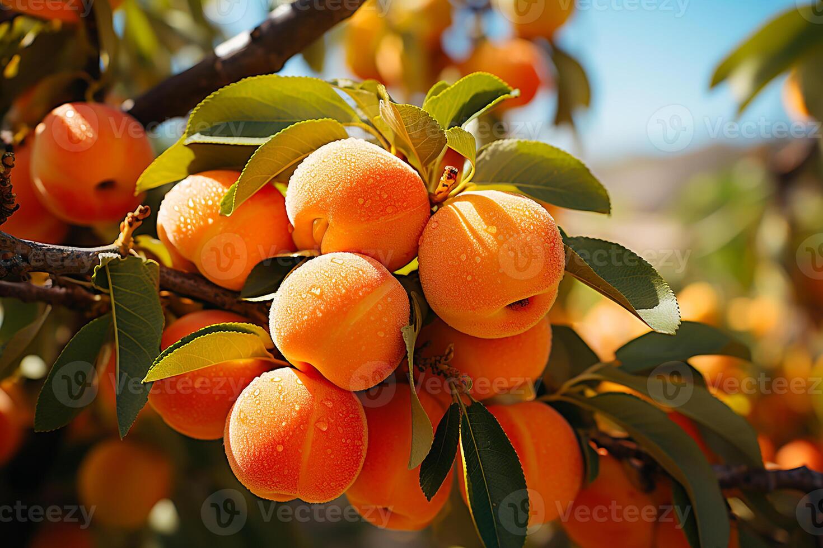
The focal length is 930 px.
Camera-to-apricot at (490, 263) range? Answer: 29.7 cm
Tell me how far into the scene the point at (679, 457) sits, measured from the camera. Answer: 37.2 cm
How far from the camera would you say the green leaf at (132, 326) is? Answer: 32.9 cm
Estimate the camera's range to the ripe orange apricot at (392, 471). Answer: 32.9 cm
